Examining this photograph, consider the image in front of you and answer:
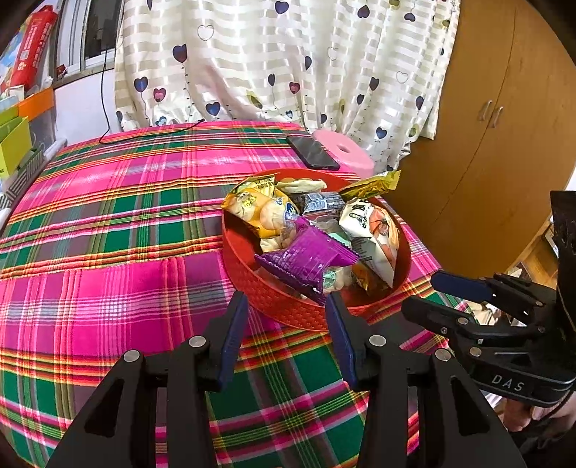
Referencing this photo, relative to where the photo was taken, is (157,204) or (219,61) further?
(219,61)

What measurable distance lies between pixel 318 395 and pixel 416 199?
103.8cm

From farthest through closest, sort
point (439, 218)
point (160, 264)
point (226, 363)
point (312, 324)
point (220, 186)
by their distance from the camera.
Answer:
point (439, 218)
point (220, 186)
point (160, 264)
point (312, 324)
point (226, 363)

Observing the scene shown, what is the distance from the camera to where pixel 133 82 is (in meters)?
0.406

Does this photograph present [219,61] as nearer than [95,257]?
No

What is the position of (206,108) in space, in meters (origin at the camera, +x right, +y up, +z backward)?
(-0.252, 0.393, -0.597)

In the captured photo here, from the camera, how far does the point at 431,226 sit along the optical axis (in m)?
0.909

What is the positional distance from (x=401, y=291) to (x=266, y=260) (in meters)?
0.191

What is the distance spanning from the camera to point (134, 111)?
0.507m

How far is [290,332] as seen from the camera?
19.9cm

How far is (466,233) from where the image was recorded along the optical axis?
746 millimetres

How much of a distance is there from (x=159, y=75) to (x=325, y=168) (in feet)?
1.867

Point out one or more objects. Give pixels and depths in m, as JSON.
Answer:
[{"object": "matt woven pink-and-green plaid tablecloth", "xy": [101, 250], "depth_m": 0.208}]

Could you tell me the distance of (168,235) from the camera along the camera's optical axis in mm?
250

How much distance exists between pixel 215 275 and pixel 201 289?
0.073 ft

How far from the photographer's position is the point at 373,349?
2.75 inches

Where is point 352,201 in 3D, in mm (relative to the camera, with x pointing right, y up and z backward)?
(69, 35, -236)

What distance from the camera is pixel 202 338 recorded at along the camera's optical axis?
0.246 ft
